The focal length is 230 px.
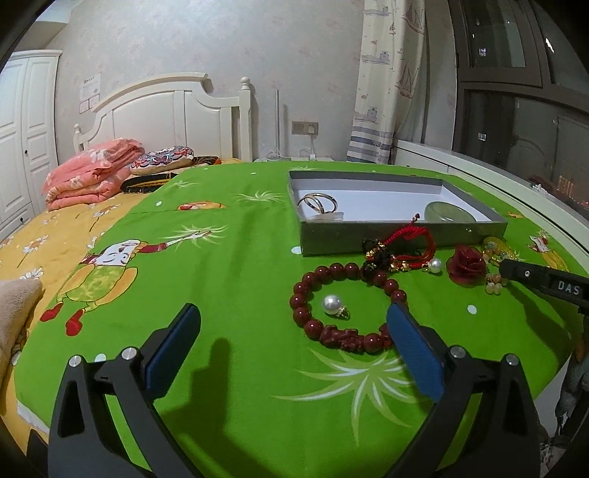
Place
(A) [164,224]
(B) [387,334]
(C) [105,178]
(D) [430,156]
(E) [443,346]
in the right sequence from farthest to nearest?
(C) [105,178]
(D) [430,156]
(A) [164,224]
(B) [387,334]
(E) [443,346]

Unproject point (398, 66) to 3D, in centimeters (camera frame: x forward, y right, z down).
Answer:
(70.5, 46.8, -78.7)

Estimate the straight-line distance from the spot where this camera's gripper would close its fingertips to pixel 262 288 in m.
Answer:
0.040

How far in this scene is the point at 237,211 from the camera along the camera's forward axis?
277 mm

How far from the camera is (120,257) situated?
188mm

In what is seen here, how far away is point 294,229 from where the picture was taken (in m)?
0.238

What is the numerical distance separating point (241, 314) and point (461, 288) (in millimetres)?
180

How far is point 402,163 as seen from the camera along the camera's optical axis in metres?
0.927

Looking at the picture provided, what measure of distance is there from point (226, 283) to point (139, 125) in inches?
65.94

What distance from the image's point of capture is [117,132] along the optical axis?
1153 millimetres

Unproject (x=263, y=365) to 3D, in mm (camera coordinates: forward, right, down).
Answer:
(110, -16, 67)

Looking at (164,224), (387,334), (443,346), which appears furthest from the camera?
(164,224)

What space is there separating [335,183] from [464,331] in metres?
0.273

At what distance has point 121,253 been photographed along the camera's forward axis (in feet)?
0.632

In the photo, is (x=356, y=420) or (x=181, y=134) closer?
(x=356, y=420)

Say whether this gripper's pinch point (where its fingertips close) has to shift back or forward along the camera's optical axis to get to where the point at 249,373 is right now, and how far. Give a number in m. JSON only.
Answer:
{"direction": "back", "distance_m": 0.025}

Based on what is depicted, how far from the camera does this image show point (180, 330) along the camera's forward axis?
8.8 cm

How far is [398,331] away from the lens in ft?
0.323

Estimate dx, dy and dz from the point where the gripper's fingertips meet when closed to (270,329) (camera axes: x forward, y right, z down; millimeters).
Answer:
(1, -14, 19)

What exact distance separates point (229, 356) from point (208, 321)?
30 millimetres

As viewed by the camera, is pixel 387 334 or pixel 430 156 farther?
pixel 430 156

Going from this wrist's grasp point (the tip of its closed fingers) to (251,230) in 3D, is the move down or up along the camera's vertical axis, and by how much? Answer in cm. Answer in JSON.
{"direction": "up", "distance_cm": 4.7}

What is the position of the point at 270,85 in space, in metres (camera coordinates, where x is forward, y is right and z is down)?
(1.201, -0.147, -1.006)

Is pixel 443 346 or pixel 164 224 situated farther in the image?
pixel 164 224

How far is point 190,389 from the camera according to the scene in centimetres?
9.2

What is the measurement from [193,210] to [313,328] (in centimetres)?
23.7

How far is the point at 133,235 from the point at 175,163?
928mm
